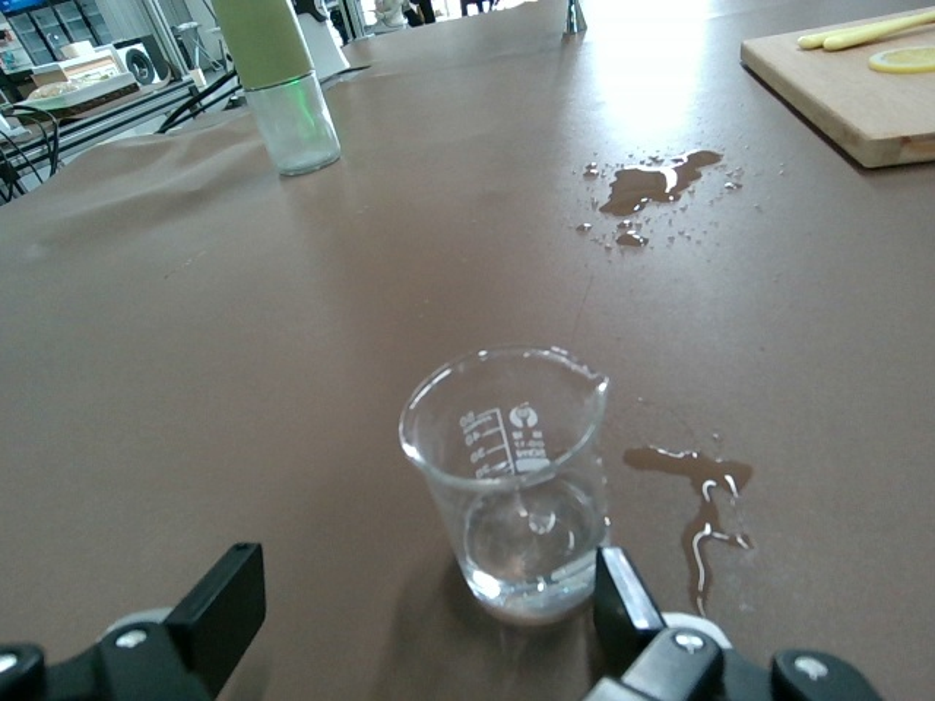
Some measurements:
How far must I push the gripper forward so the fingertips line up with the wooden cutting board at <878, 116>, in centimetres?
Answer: about 19.5 cm
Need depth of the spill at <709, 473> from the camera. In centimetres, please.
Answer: about 17.8 cm
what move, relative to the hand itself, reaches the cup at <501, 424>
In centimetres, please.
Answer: 2.2 cm right, 3.1 cm up, 3.7 cm forward
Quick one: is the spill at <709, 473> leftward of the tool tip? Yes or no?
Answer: no
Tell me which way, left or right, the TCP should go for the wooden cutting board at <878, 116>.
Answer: right
